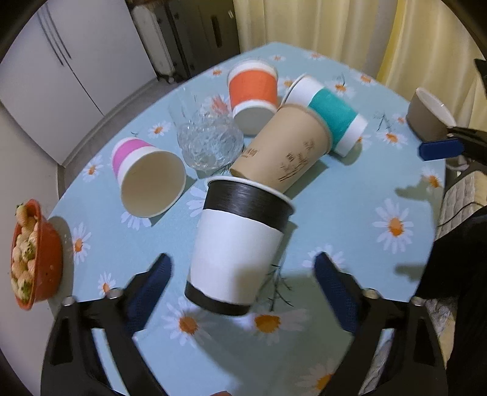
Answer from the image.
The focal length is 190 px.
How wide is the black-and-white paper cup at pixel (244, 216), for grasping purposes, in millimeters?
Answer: 58 mm
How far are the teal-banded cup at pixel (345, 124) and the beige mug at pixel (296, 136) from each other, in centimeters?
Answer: 6.7 cm
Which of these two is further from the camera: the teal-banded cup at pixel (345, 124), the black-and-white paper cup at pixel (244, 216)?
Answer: The teal-banded cup
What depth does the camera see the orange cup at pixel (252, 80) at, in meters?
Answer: 0.192 m
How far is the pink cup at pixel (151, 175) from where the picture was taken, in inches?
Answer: 6.4 in
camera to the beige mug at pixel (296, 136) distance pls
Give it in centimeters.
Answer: 15.0 cm
